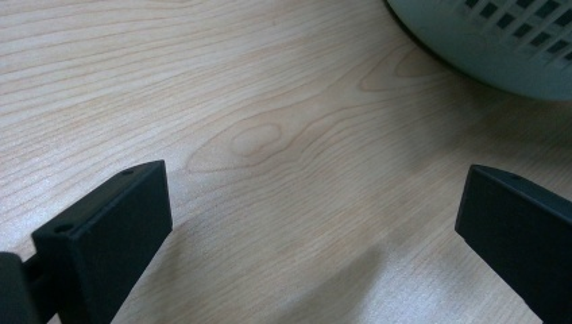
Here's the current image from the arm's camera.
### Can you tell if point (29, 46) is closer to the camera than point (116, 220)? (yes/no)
no

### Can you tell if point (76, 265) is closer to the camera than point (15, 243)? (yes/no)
yes

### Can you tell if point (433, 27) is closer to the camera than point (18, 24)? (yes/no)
no

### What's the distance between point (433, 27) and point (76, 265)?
7.8 in

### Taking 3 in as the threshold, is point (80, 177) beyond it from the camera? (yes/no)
yes

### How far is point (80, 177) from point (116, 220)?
2.3 in

